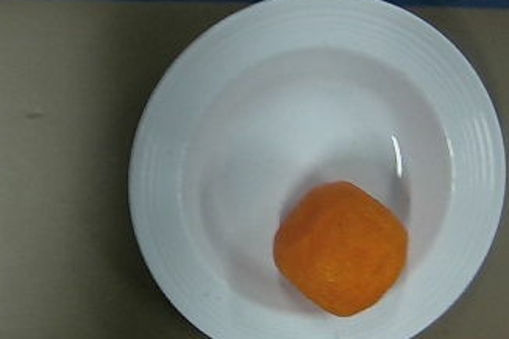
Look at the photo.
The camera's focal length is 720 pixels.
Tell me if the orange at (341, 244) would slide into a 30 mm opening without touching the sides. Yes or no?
No.
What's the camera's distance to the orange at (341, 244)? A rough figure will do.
The range from the camera to the orange at (341, 244) is 398 mm.
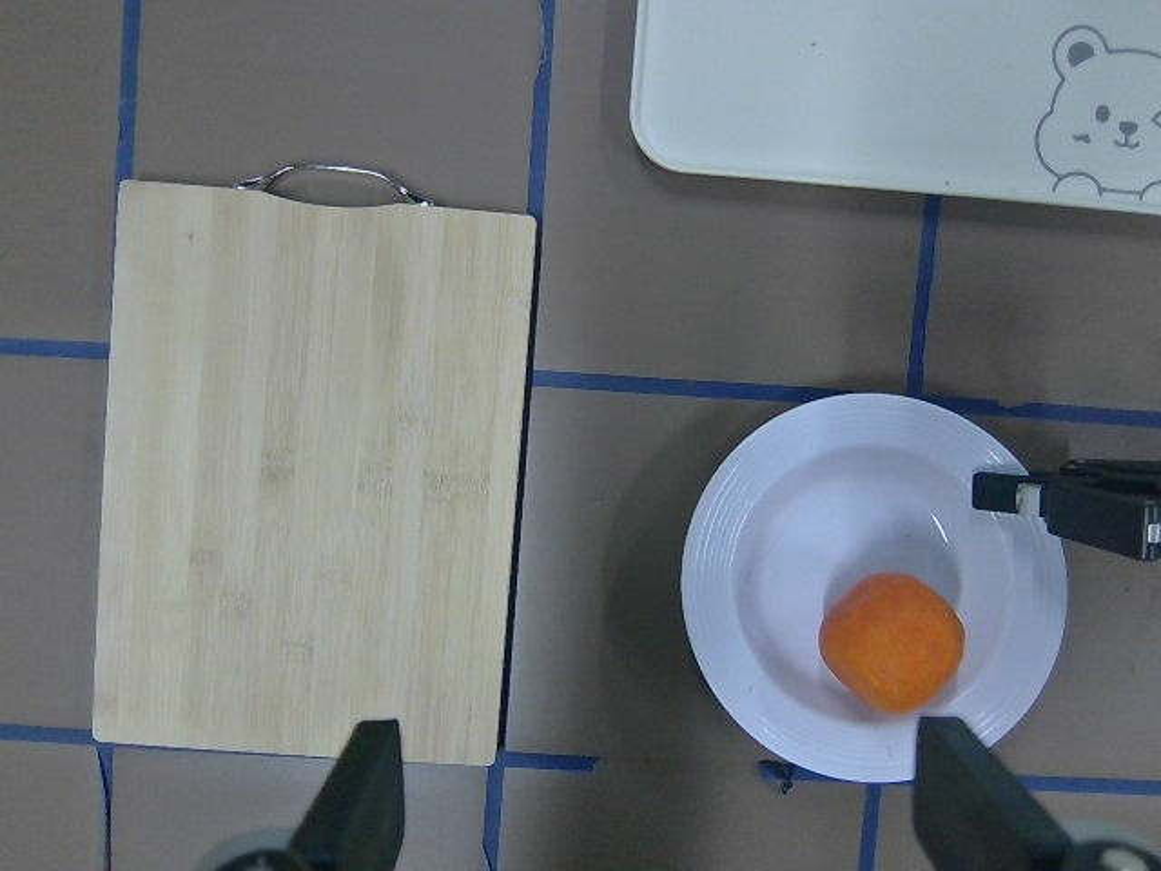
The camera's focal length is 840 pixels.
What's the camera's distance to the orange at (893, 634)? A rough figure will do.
The range from the camera to the orange at (893, 634) is 466 mm.
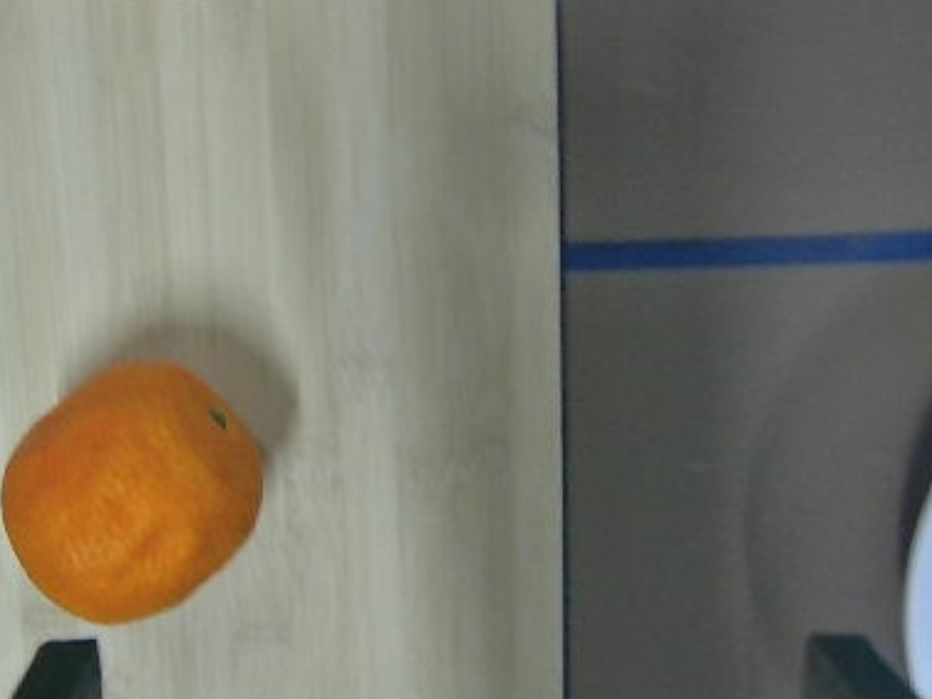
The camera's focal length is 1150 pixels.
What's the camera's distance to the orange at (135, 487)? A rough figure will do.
The range from the camera to the orange at (135, 487) is 319 mm.
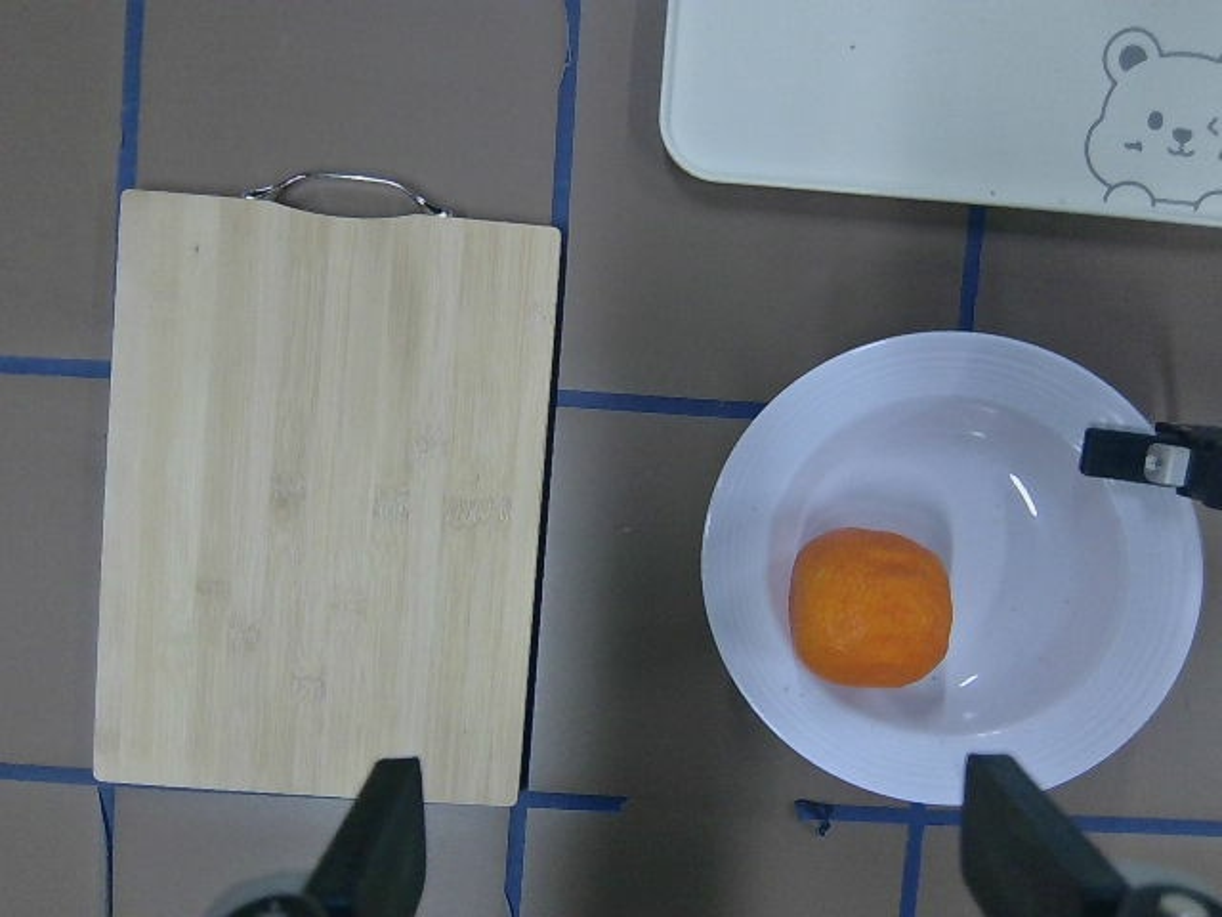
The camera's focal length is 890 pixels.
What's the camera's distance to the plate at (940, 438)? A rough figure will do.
The range from the camera to the plate at (940, 438) is 495 mm.
